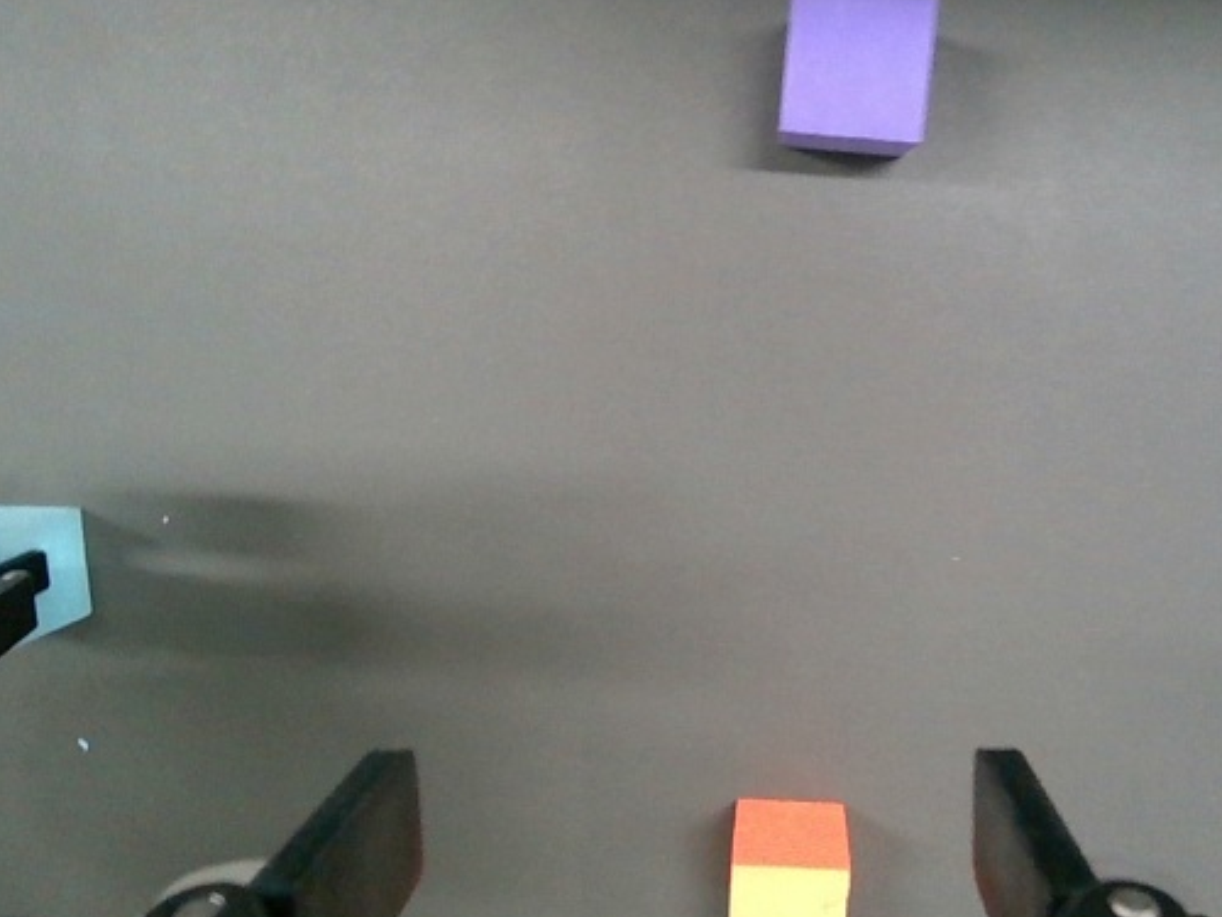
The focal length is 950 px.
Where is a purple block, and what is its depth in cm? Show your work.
Location: (861, 47)
Endpoints: (784, 64), (930, 78)
Span in pixels = sqrt((930 - 784)**2 + (78 - 64)**2) = 147 px
Physical span ~ 6.2 cm
Distance from the camera = focal length * physical span / span in pixels = 950 * 6.2 / 147 = 40.1 cm
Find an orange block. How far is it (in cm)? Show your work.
Location: (790, 886)
Endpoints: (733, 885), (850, 890)
Span in pixels = sqrt((850 - 733)**2 + (890 - 885)**2) = 117 px
Physical span ~ 5.9 cm
Distance from the camera = focal length * physical span / span in pixels = 950 * 5.9 / 117 = 47.9 cm
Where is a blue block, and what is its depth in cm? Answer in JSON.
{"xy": [18, 529], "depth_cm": 48.3}
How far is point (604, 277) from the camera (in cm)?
47.9
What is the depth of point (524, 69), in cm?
46.0
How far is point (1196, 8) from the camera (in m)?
0.443
